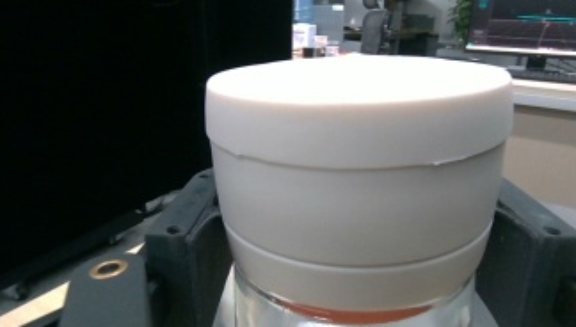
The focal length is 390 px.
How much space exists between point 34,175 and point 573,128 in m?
1.85

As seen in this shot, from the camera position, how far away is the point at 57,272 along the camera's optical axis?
1451 millimetres

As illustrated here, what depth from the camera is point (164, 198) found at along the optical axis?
1.79 m

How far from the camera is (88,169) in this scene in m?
1.45

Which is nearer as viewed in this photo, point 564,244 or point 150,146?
point 564,244

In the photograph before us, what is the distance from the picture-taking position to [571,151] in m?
1.34

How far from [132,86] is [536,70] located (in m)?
1.73

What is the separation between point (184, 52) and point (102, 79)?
330 millimetres

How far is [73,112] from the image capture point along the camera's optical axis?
1.35m

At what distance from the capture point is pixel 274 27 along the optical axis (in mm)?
1447

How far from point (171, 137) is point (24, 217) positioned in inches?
24.67

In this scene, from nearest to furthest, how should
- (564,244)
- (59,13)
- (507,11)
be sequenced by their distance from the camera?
1. (564,244)
2. (59,13)
3. (507,11)

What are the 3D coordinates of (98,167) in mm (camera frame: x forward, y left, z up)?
(1479, 702, -17)

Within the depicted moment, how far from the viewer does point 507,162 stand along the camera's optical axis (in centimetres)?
148.1

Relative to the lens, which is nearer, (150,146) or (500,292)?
(500,292)

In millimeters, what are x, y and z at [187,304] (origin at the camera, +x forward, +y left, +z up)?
(74, 19, -27)

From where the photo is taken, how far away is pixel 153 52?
1550mm

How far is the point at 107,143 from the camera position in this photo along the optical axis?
1.49 meters

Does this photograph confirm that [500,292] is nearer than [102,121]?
Yes

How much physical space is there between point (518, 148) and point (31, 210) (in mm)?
1754

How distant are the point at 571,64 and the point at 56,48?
207.8 centimetres

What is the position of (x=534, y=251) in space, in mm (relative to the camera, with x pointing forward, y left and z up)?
(67, -45, -16)

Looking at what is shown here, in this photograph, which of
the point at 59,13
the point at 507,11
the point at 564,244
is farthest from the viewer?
the point at 507,11
